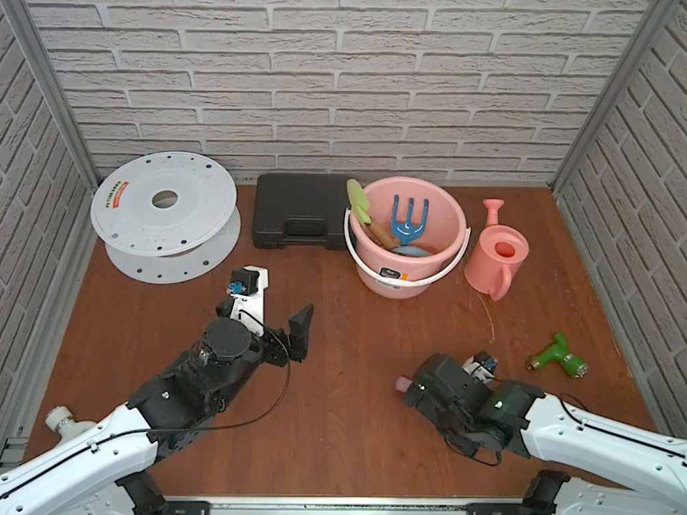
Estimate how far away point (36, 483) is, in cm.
46.5
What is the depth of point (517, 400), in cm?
60.7
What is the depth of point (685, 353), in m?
0.854
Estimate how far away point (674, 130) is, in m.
0.881
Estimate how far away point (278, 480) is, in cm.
80.5
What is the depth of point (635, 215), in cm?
98.2
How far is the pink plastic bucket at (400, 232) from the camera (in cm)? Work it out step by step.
Edges: (357, 275), (444, 188)
Actual size ≈ 24.7 cm
Size in pixels = √((444 − 357)² + (275 − 188)²) = 123 px
Focal length ≈ 490 px
Distance = focal length × actual size / size in pixels = 490 × 24.7 / 123 = 98.4 cm
